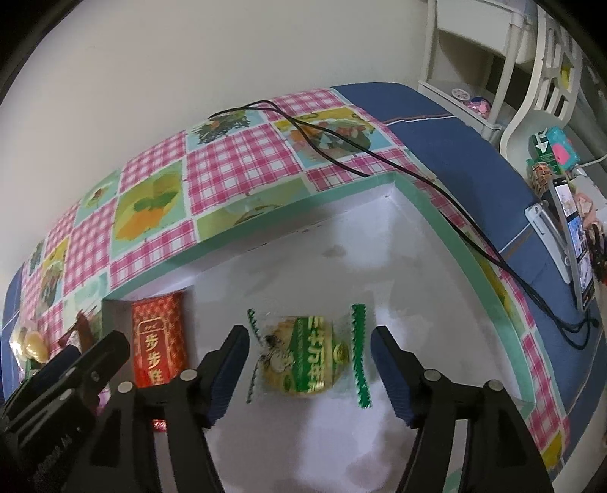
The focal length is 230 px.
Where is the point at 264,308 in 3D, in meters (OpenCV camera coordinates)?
(-0.031, 0.030, 0.168)

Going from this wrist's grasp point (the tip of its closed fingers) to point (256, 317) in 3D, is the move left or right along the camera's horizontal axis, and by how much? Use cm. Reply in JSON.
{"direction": "left", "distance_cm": 3.8}

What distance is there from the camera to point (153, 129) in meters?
0.275

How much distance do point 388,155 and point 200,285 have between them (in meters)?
0.238

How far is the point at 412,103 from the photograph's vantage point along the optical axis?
0.306 m

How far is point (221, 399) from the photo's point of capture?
0.073 meters

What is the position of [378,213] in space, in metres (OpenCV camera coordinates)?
(0.062, -0.047, 0.197)

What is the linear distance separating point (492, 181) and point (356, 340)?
0.275 meters

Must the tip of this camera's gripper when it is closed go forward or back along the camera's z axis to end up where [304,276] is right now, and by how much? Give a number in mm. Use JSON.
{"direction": "forward", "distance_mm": 48}

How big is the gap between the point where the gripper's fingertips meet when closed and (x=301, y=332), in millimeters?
8

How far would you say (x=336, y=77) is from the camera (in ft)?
1.080

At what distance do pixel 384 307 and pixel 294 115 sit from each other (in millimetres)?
284

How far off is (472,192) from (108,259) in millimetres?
432

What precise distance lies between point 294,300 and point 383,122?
0.897 feet

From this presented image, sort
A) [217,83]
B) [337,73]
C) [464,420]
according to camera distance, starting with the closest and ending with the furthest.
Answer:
1. [464,420]
2. [217,83]
3. [337,73]

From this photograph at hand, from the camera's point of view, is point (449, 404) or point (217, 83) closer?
point (449, 404)

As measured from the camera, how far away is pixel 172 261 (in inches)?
6.43

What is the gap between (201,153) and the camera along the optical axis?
0.260m

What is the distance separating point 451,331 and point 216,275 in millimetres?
190

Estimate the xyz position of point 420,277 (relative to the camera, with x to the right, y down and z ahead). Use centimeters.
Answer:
(8.9, 0.8, 16.8)

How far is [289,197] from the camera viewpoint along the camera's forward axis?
8.53 inches

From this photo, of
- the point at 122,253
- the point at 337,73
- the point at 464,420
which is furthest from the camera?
the point at 337,73

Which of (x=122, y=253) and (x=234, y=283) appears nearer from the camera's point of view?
(x=234, y=283)

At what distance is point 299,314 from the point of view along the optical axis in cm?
16.5

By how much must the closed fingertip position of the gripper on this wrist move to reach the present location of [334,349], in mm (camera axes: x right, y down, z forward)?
(14, 11, 0)

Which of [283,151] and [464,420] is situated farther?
[283,151]

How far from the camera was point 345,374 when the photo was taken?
14.3 centimetres
